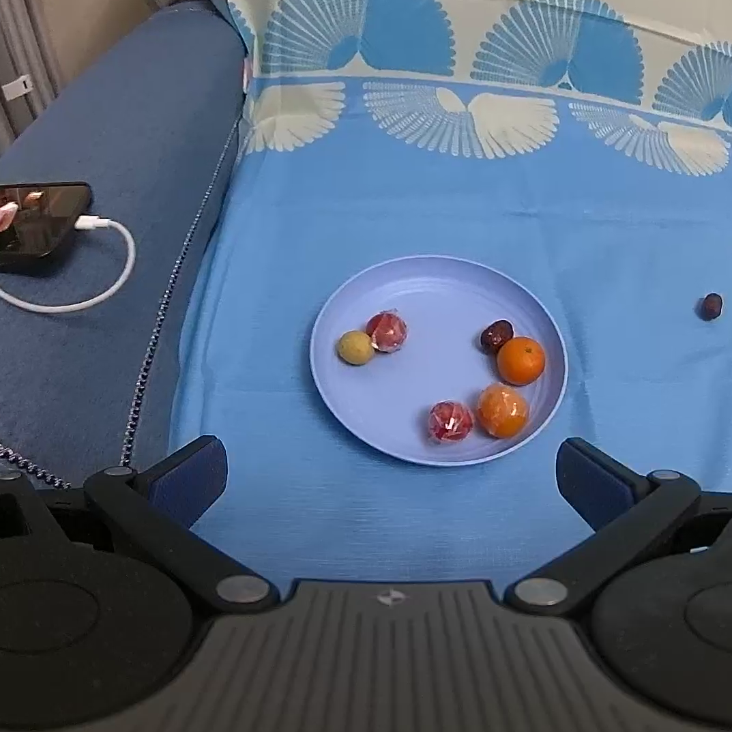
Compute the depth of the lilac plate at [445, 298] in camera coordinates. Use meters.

0.442 meters from the camera.

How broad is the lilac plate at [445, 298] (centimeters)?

Maybe 20.1 centimeters.

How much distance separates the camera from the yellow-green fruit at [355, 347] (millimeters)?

I'd estimate 390 millimeters.

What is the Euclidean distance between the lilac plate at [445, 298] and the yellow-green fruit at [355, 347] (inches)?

About 3.9 inches.

